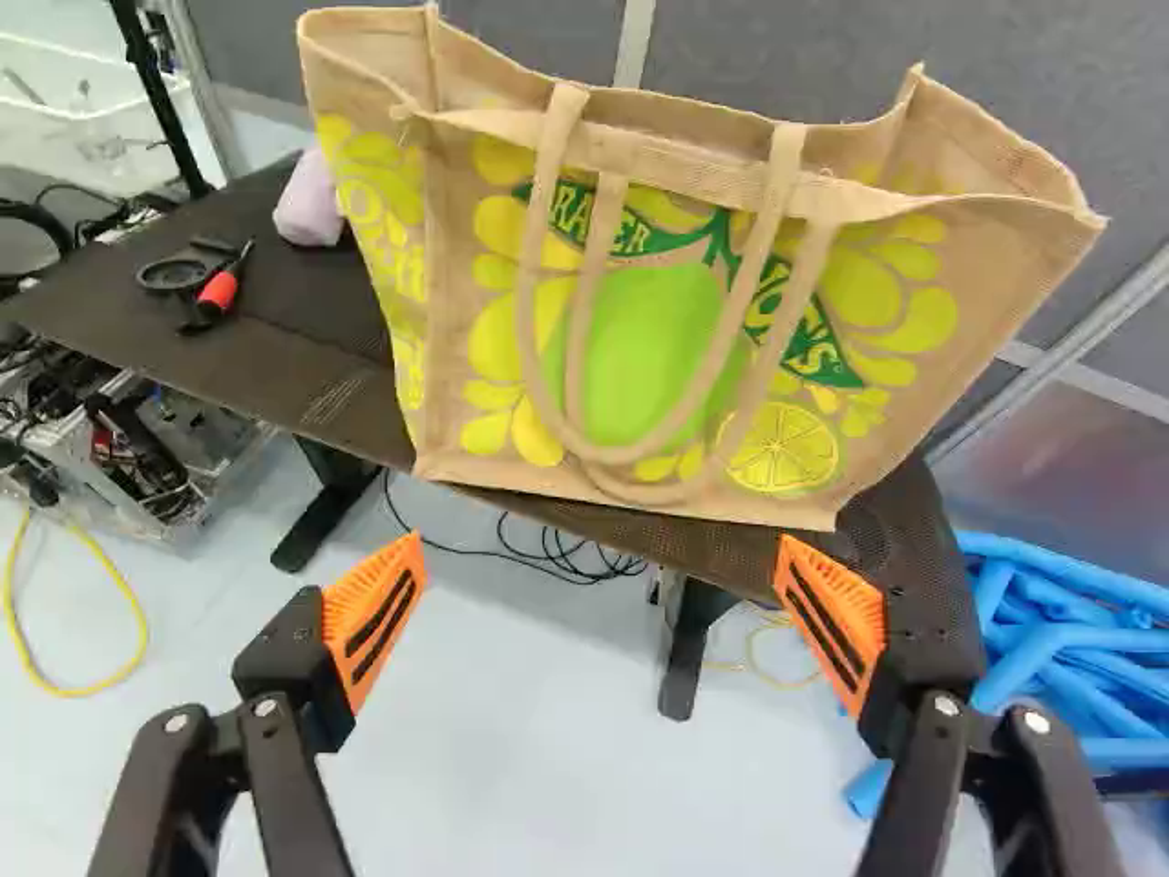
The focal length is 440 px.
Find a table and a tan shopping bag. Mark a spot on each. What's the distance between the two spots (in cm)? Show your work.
Table: at (276, 338), depth ≈ 50.2 cm
Tan shopping bag: at (649, 338), depth ≈ 38.5 cm
Gap in the image plane ≈ 41.7 cm
Depth gap = 50.2 - 38.5 = 11.7 cm
Straight-line distance = √(gap in the image plane² + depth gap²) = √(41.7² + 11.7²) = 43.3 cm
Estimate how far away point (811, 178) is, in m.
0.282
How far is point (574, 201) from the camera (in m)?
0.322
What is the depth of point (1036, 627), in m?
1.029
